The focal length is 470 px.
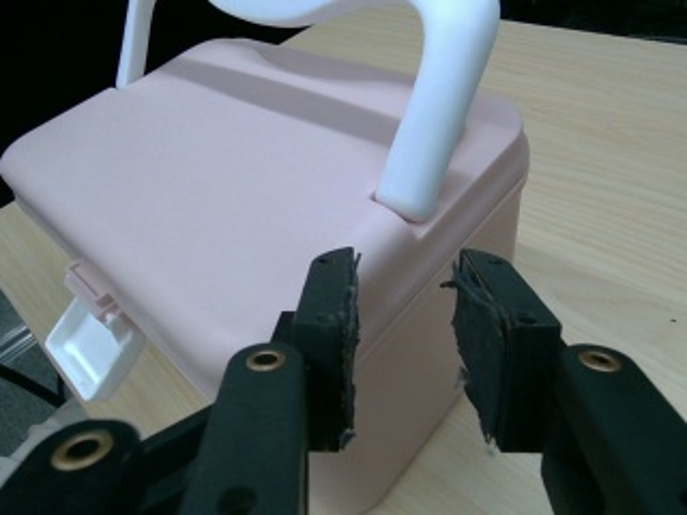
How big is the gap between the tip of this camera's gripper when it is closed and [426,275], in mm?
42

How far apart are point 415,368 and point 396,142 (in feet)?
0.289

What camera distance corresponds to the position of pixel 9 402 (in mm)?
1116

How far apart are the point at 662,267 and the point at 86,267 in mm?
317

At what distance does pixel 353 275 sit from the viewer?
92 millimetres

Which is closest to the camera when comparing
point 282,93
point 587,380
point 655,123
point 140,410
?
point 587,380

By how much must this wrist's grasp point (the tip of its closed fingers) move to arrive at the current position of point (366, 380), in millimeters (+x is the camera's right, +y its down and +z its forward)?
(-7, 34, 41)

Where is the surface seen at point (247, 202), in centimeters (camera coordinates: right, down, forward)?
(-3.4, -1.9, 16.8)

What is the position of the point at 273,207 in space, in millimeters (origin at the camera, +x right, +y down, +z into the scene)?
(-24, -17, 163)

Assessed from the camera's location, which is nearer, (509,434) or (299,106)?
(509,434)

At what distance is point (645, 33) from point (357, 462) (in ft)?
6.789

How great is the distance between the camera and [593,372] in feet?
0.210

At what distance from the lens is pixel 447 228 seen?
0.153 m

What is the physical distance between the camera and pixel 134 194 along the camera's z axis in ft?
0.608

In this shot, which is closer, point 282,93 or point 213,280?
point 213,280

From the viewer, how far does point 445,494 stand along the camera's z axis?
22.4cm

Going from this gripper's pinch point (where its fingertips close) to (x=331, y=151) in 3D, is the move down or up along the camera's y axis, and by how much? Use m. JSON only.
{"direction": "up", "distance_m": 0.047}

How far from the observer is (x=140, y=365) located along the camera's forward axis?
31.5 cm

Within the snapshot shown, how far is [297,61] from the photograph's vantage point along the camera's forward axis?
0.234m

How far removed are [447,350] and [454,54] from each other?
0.394 feet

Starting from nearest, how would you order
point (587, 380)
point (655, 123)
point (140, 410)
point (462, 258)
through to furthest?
point (587, 380) → point (462, 258) → point (140, 410) → point (655, 123)

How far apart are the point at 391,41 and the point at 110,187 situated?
0.491m

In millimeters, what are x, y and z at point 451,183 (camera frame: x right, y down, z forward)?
(37, -25, 157)

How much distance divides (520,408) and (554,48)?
53.4 cm

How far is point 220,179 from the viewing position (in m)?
0.180

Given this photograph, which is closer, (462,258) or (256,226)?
(462,258)

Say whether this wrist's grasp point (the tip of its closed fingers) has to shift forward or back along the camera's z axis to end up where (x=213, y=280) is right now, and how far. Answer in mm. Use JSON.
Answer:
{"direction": "forward", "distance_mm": 35}
